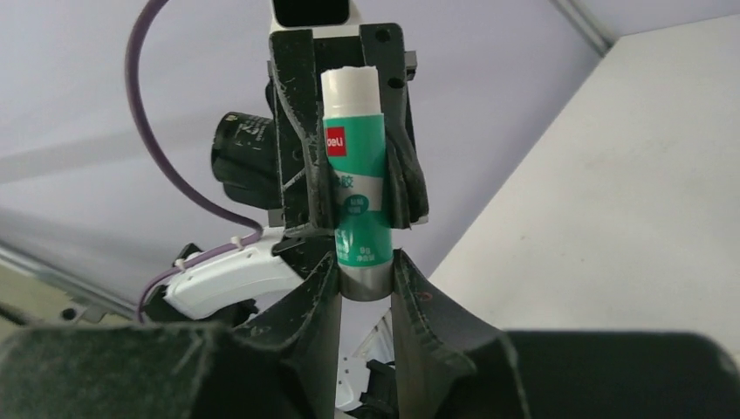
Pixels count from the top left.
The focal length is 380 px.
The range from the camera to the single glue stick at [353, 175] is 11 centimeters.
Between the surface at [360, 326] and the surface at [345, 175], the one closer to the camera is the surface at [345, 175].
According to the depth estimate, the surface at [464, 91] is 77 centimeters from the camera.
